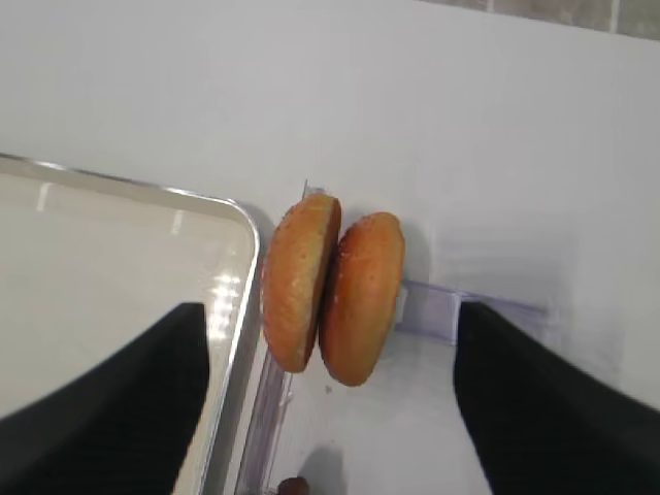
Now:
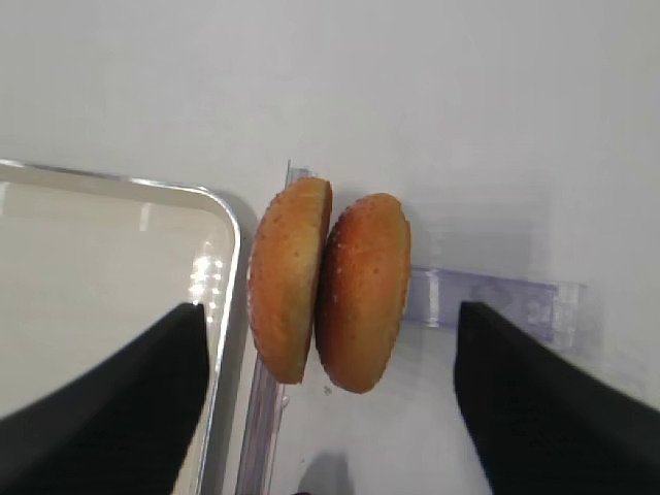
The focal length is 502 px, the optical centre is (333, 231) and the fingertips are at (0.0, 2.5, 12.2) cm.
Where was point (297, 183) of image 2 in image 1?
[308, 197]
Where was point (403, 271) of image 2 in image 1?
[396, 279]
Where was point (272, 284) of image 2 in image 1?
[281, 280]
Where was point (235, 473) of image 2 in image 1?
[239, 457]
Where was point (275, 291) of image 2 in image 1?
[283, 286]
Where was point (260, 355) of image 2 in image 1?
[268, 345]
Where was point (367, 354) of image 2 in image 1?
[361, 349]
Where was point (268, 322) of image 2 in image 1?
[276, 313]
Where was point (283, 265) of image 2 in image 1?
[291, 265]
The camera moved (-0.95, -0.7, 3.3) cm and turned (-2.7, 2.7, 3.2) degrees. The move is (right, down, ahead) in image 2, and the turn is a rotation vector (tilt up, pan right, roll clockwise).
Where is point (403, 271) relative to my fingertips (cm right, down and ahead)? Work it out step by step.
Match in image 1: (396, 279)
Lens distortion: small
Without the rotation = (396, 279) rotated by (2.7, -2.7, -3.2) degrees = (374, 252)
Disparity in x = 374 − 403 = -29 px
Pixels from centre = 374 − 333 = 41 px
Depth = (focal length × move right − pixels from centre × move ahead) ÷ disparity = (502 × (-0.95) − 41 × 3.3) ÷ (-29) = (-476.9 − 135.3) ÷ (-29) = -612.2 ÷ (-29) = 21.1 cm
Right of the camera = (x − centre x) × depth ÷ focal length = (403 − 333) × 21.1 ÷ 502 = 2.9 cm
Down from the camera = (y − centre y) × depth ÷ focal length = (271 − 231) × 21.1 ÷ 502 = 1.7 cm
From the fingertips = (right, down, depth) − fingertips = (2.9, 1.7, 21.1) − (0.0, 2.5, 12.2) = (2.9, -0.8, 8.9) cm
Between the fingers? no
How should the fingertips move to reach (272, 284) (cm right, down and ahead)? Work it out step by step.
Match in image 1: (281, 280)
Lens distortion: small
Without the rotation = (281, 280) rotated by (2.7, -2.7, -3.2) degrees = (259, 260)
Disparity in y = 260 − 284 = -24 px
Pixels from centre = 260 − 231 = 29 px
Depth = (focal length × move down − pixels from centre × move ahead) ÷ disparity = (502 × (-0.7) − 29 × 3.3) ÷ (-24) = (-351.4 − 95.7) ÷ (-24) = -447.1 ÷ (-24) = 18.6 cm
Right of the camera = (x − centre x) × depth ÷ focal length = (272 − 333) × 18.6 ÷ 502 = -2.3 cm
Down from the camera = (y − centre y) × depth ÷ focal length = (284 − 231) × 18.6 ÷ 502 = 2.0 cm
From the fingertips = (right, down, depth) − fingertips = (-2.3, 2.0, 18.6) − (0.0, 2.5, 12.2) = (-2.3, -0.5, 6.4) cm
Between the fingers? no
